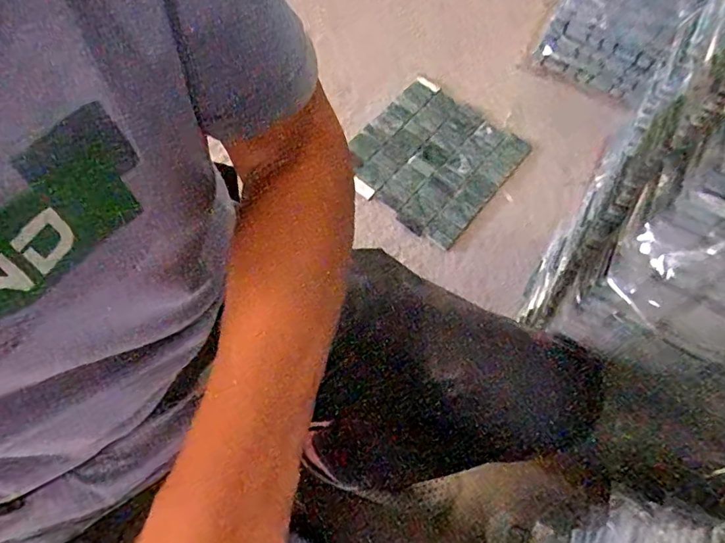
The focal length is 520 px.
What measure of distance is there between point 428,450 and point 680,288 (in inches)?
12.82

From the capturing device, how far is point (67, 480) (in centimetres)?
35.1

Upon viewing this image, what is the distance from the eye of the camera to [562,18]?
3.618 feet

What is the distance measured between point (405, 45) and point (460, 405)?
0.94 metres

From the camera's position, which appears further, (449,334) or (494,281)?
(494,281)

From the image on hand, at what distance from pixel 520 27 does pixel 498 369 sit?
98.7 centimetres

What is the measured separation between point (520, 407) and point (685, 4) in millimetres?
737

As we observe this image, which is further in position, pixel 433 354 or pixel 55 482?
pixel 433 354

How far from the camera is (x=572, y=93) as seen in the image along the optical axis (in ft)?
3.76

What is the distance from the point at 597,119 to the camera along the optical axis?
3.598ft

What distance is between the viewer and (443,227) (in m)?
0.99

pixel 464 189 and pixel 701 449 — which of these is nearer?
pixel 701 449

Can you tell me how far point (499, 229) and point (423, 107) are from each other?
12.47 inches

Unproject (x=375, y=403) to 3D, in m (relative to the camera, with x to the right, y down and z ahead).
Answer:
(0.015, 0.150, 0.586)

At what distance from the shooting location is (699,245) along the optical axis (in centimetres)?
28.7

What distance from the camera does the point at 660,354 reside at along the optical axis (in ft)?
1.20

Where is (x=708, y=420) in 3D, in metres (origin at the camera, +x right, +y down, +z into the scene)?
(0.252, 0.109, 0.378)

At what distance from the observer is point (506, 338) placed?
0.48 m

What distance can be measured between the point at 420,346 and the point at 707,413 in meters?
0.25

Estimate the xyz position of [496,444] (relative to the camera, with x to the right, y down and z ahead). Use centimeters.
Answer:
(13.4, 17.3, 51.8)

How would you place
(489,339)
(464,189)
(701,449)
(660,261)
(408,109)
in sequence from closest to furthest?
1. (660,261)
2. (701,449)
3. (489,339)
4. (464,189)
5. (408,109)

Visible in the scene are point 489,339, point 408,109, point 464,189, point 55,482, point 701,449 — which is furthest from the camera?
point 408,109

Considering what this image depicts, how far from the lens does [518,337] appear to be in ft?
1.54
